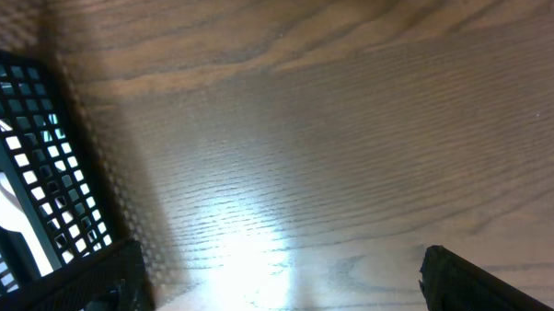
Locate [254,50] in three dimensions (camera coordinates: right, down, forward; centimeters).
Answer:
(-1.8, -8.6, 24.4)

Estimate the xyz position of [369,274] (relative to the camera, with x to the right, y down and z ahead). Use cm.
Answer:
(8.9, 11.5, 28.5)

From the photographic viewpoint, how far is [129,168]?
271 mm

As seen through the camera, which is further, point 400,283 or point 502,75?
point 400,283

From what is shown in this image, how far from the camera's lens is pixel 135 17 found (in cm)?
24.2

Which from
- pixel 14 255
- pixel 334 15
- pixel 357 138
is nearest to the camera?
pixel 334 15

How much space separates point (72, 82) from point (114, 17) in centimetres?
6.7

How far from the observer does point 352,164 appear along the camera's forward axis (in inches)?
10.32

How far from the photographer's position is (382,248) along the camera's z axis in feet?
0.915

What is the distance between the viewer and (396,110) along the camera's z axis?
0.822ft

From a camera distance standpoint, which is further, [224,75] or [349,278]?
[349,278]

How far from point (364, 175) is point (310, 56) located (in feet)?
0.368

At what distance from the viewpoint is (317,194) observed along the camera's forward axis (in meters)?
0.269

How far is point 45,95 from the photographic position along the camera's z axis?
237 millimetres

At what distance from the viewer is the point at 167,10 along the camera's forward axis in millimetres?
240

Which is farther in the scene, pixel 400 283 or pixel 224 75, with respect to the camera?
pixel 400 283

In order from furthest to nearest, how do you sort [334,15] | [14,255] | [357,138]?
[14,255] → [357,138] → [334,15]

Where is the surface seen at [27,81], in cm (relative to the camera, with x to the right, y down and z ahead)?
(-18.7, -5.5, 22.4)

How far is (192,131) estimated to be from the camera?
0.856ft

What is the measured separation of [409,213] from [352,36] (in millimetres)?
163

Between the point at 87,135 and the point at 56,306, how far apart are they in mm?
239

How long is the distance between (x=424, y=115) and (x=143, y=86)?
9.45 inches

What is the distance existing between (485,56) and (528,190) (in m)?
0.127
